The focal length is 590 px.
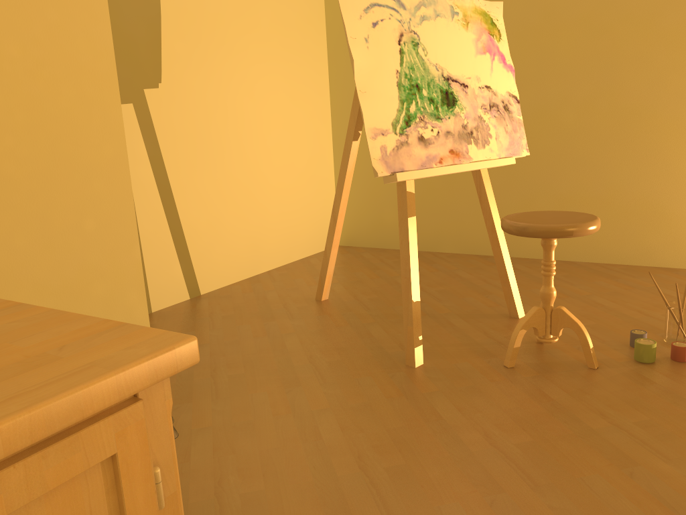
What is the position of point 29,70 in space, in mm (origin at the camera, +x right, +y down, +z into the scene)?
(-600, -359, 1138)

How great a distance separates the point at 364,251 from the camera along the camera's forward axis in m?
4.46

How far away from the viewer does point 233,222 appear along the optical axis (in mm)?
3684

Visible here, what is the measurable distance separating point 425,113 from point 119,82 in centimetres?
157

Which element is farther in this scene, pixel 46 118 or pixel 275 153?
pixel 275 153

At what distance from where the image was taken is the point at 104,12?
49.8 inches

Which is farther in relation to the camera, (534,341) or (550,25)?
(550,25)

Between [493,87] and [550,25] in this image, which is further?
[550,25]

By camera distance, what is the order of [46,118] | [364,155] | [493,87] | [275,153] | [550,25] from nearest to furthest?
[46,118], [493,87], [550,25], [275,153], [364,155]

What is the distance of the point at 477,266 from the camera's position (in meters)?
3.80

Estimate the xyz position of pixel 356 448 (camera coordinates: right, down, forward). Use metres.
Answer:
(0.04, 0.56, 1.73)

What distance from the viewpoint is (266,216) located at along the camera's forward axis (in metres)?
3.95

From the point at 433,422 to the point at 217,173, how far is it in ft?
7.29

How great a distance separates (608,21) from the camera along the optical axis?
3411 millimetres

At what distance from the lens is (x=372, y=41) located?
7.13ft

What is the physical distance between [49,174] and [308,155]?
126 inches

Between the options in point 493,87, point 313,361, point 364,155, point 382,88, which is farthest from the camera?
point 364,155

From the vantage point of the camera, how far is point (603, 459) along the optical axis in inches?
63.2

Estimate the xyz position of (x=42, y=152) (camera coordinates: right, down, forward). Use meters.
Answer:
(-0.59, -0.21, 1.17)

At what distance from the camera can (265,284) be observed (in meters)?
3.65

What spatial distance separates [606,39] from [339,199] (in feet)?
6.16

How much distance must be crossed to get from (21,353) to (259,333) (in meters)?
2.21

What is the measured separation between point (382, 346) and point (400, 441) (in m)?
0.78
